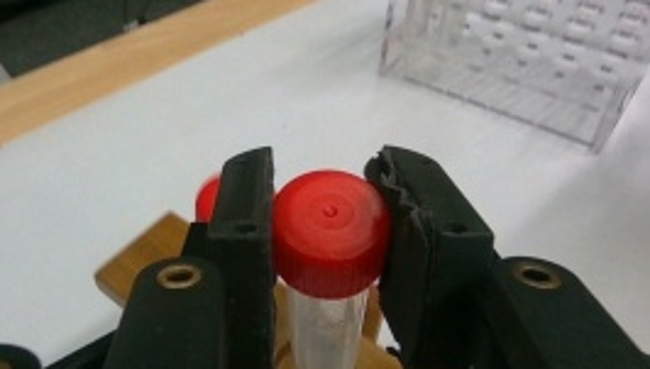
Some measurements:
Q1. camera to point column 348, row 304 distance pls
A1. Looks like 3.7 inches.

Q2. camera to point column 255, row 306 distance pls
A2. Looks like 3.0 inches.

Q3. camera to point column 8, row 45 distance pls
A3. Looks like 58.9 inches.

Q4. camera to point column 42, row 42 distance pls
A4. Looks like 59.4 inches.

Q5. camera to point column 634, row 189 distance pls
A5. Looks like 12.9 inches.

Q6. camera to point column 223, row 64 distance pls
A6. Looks like 15.6 inches.

